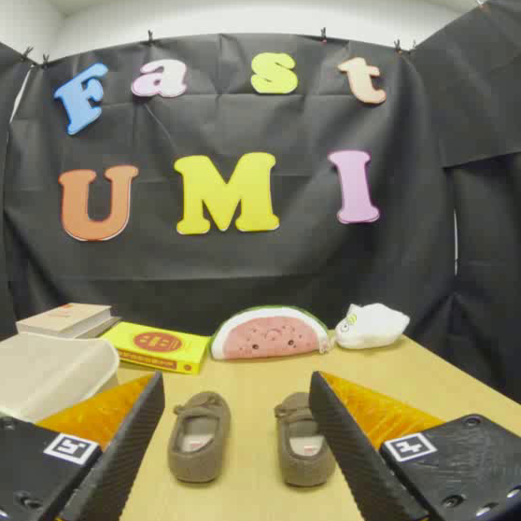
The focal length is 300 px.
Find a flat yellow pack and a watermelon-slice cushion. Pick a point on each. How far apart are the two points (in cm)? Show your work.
Flat yellow pack: at (156, 346), depth ≈ 67.2 cm
Watermelon-slice cushion: at (271, 334), depth ≈ 69.9 cm
Difference across the image ≈ 28.2 cm
Depth difference = 69.9 - 67.2 = 2.7 cm
Total distance = sqrt(difference across the image^2 + depth difference^2) = sqrt(28.2^2 + 2.7^2) = 28.3 cm
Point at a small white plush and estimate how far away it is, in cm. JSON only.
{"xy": [372, 326], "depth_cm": 68.3}
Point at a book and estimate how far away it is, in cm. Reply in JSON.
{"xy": [69, 319], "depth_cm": 68.2}
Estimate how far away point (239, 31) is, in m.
1.045
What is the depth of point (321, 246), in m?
1.039
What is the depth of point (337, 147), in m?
1.062
